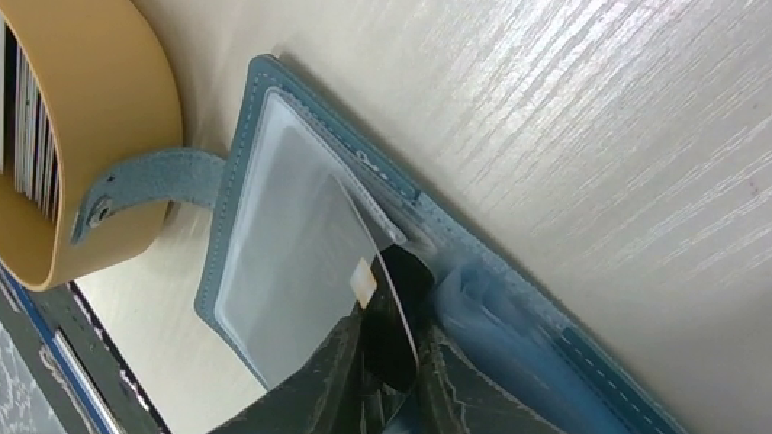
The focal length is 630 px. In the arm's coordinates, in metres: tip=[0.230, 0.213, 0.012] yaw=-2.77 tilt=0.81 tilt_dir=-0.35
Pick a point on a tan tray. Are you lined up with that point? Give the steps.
Tan tray: pixel (84, 37)
Spot straight below the gripper: (414, 312)
Gap right in the image ≈ -0.094 m
Gap up in the image ≈ 0.064 m
Image right, in the arm's axes = (cos(yaw), sin(yaw)) = (cos(-2.77), sin(-2.77)) = (-0.932, -0.363)
Image up, in the arm's axes = (-sin(yaw), cos(yaw)) = (0.363, -0.932)
Move = gap right × image right + gap up × image up = -0.094 × (-0.932, -0.363) + 0.064 × (0.363, -0.932) = (0.111, -0.026) m
New position = tip + move = (0.230, 0.213) + (0.111, -0.026) = (0.341, 0.187) m
Length of the move = √(0.111² + (-0.026)²) = 0.114 m
Lined up (within 0.02 m)? 0.114 ≥ 0.02, so no
